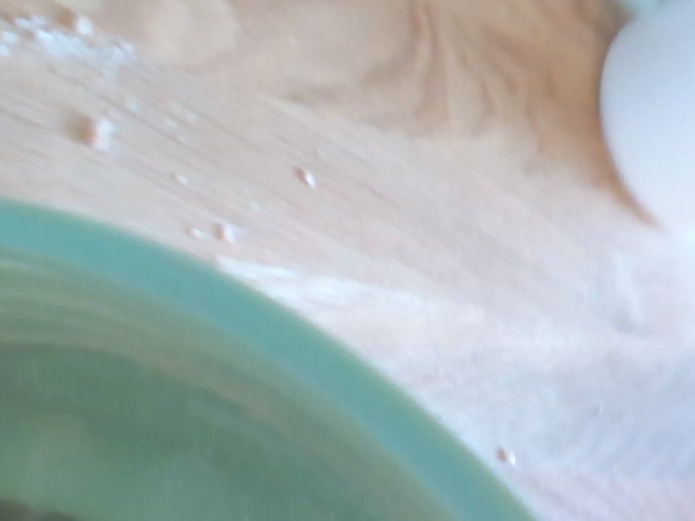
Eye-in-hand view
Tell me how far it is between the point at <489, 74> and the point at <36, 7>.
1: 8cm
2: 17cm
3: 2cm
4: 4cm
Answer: 2
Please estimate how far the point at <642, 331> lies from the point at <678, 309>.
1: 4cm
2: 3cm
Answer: 2
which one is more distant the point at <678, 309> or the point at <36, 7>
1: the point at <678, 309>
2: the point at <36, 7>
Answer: 1
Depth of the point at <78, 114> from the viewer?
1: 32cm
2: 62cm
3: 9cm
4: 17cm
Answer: 1
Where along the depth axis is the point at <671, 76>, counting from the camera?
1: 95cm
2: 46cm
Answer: 2
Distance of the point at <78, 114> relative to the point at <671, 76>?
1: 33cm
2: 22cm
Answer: 2
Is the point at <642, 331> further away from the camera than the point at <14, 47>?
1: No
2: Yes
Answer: 2
